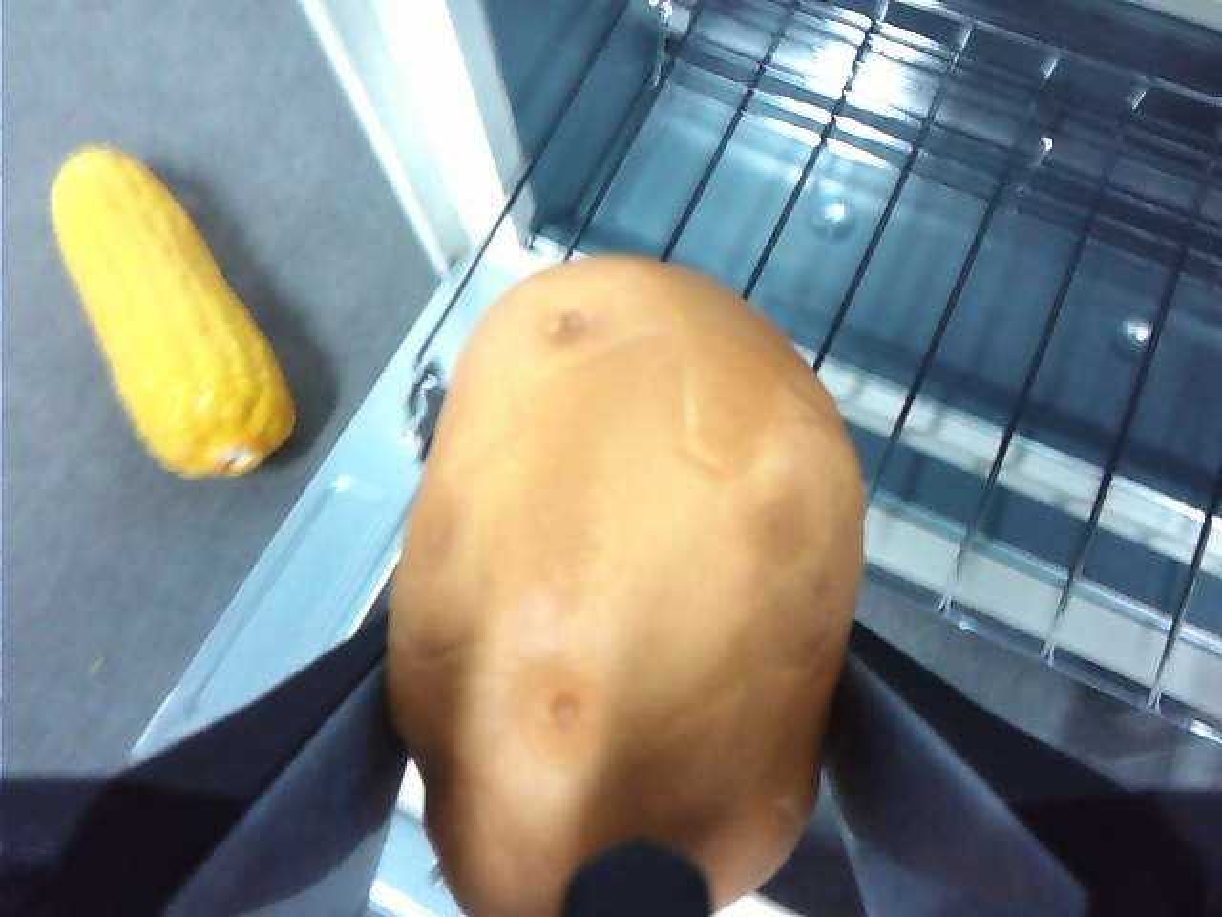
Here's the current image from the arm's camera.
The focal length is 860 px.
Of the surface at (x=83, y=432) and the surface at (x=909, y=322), the surface at (x=909, y=322) is higher.
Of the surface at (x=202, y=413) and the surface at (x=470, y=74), the surface at (x=470, y=74) is higher.
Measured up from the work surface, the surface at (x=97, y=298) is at 32 millimetres.
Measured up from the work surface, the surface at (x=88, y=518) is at 0 millimetres.
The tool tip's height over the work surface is 143 millimetres.
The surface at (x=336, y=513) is 27 millimetres above the work surface.
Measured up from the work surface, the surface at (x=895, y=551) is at 25 millimetres.
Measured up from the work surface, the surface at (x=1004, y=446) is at 51 millimetres.
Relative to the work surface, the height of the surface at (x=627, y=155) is 42 millimetres.
